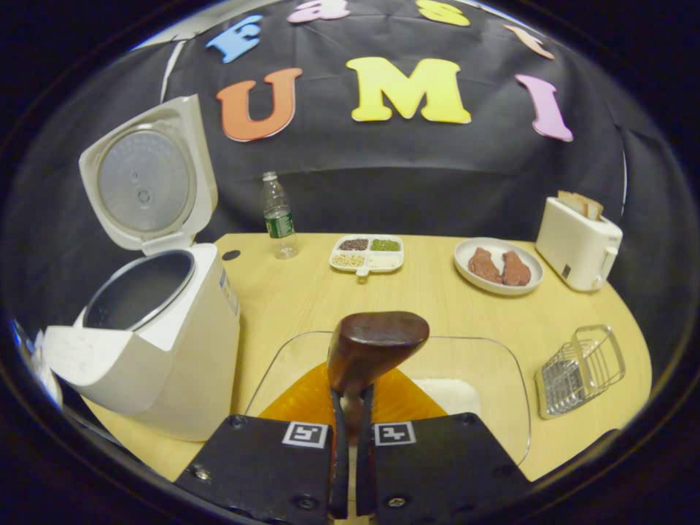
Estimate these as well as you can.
The camera is separated from the wooden spoon at (376, 348) by 6.8cm.
Measured from the camera, pixel (540, 239) is 45.9cm away.
As the crow flies, pixel (540, 239) to the wooden spoon at (376, 348) is 63.3cm.
The distance from the camera to the table at (432, 299) is 38.3cm.
The distance from pixel (364, 403) to the table at (432, 299) is 32.8cm.
